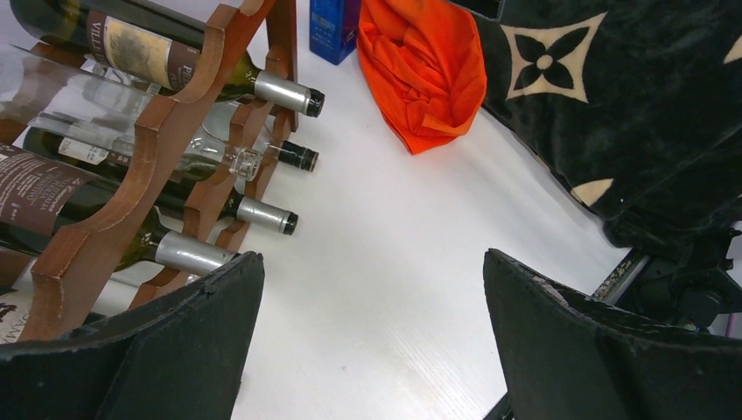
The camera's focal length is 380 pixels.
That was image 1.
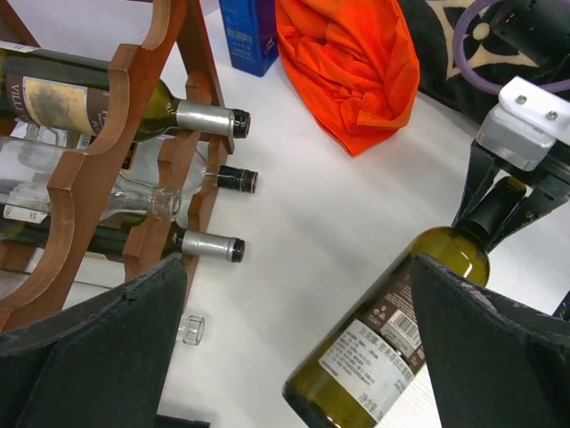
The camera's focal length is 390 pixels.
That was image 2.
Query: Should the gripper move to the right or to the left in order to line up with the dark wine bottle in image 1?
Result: left
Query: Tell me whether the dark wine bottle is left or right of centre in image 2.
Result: left
